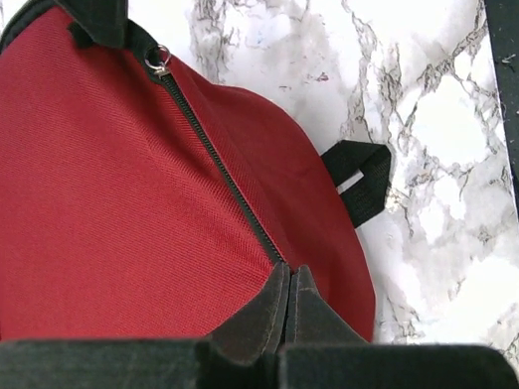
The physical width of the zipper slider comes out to 12 millimeters.
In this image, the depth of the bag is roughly 181 millimeters.
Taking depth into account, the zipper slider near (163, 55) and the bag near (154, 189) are 64 millimeters apart.
